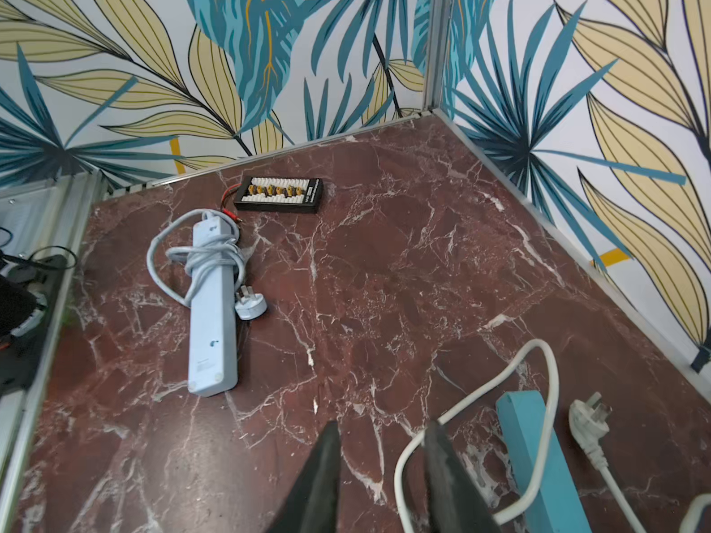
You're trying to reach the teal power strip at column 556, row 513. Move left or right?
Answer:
Right.
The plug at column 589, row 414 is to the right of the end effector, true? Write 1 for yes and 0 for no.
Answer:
1
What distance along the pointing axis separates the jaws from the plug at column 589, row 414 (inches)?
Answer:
5.9in.
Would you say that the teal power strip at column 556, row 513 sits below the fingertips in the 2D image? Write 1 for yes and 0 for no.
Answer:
1.
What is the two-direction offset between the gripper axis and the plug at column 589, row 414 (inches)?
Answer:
Right: 8.4in, then down: 7.1in.
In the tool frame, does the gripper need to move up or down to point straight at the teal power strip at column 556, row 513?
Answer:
Down.
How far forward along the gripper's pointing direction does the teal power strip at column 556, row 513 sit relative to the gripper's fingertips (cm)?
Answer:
7.3cm.
